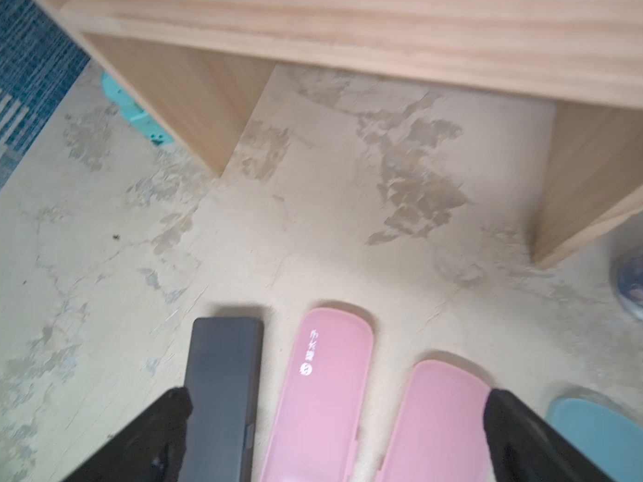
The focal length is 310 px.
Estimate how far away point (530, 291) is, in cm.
30.3
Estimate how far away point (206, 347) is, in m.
0.313
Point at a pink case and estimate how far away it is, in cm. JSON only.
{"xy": [312, 444], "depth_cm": 27.6}
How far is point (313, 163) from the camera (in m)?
0.398
